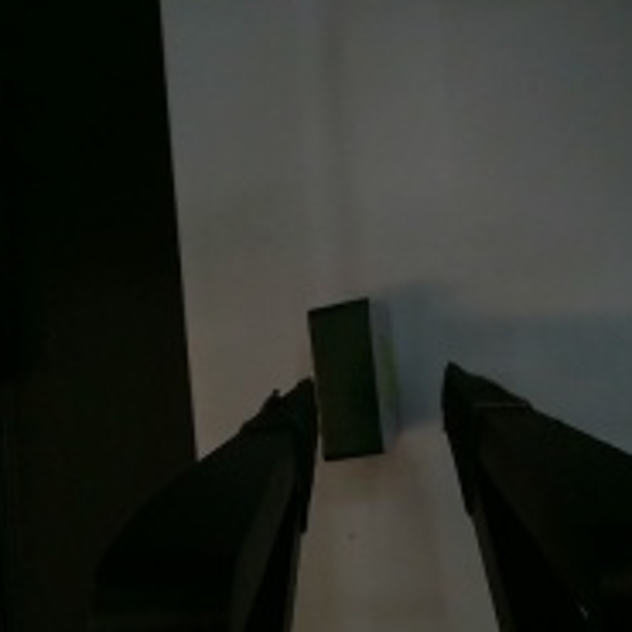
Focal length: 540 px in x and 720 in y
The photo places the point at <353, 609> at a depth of 19.8 cm.
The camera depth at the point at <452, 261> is 18.8 cm.
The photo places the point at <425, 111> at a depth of 19.2 cm.
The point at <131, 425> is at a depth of 23.6 cm.
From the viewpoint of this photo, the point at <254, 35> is 21.1 cm away.
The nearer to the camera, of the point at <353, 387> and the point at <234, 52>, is the point at <353, 387>.
